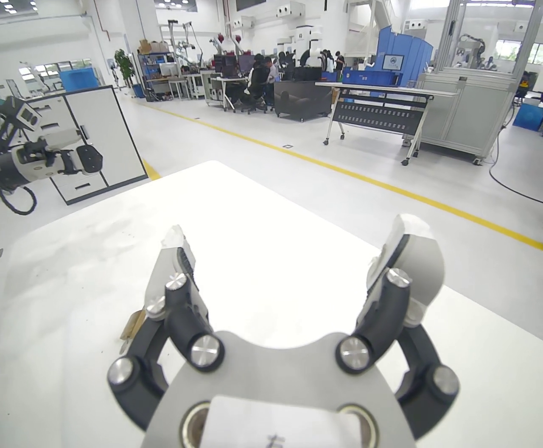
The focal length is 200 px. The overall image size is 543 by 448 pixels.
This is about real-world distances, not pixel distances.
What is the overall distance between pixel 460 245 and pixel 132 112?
648.5cm

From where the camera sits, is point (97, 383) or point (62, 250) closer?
point (97, 383)

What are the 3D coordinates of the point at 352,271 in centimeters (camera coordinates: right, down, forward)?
(13.8, 10.5, 34.9)

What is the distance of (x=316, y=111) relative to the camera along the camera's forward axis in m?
4.29

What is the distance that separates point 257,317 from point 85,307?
287mm

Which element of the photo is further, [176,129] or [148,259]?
[176,129]

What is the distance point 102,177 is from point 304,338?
220.7 cm

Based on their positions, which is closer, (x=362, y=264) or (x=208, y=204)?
(x=362, y=264)

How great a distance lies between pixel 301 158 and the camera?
2.51 meters

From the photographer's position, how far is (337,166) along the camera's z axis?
229.2 cm

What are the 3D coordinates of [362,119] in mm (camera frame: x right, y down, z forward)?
(1092, -1119, 2440)

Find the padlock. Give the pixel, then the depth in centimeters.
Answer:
(132, 324), 27.8 centimeters

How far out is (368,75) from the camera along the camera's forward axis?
85.58 inches

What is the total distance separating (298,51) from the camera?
368.5 centimetres

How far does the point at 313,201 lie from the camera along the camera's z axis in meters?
1.75

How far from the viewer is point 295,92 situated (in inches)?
156.89

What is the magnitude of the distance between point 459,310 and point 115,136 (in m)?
2.29

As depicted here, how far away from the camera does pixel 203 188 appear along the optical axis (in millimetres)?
597
